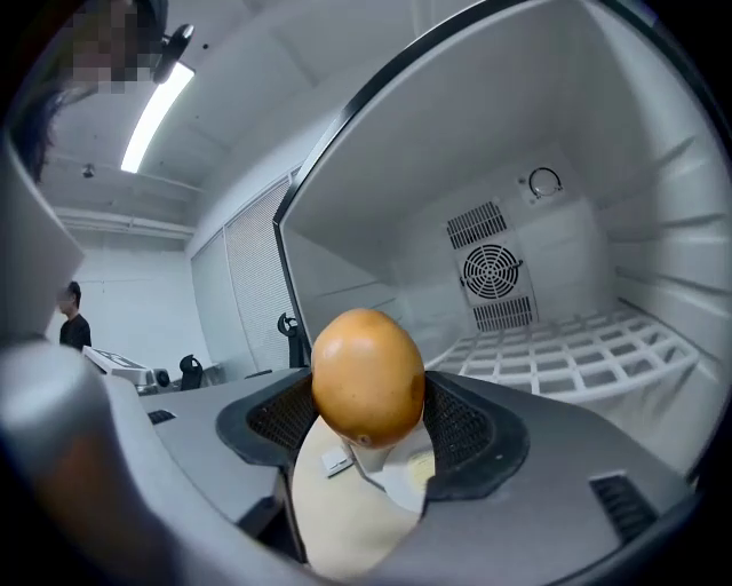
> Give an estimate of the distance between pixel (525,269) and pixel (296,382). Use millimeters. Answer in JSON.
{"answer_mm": 285}
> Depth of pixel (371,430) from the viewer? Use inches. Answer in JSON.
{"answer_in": 2.7}
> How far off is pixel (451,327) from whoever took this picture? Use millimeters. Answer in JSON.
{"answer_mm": 279}
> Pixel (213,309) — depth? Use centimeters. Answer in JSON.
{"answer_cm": 178.8}
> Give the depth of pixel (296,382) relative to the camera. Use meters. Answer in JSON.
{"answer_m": 0.069}
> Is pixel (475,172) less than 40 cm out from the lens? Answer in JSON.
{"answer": true}
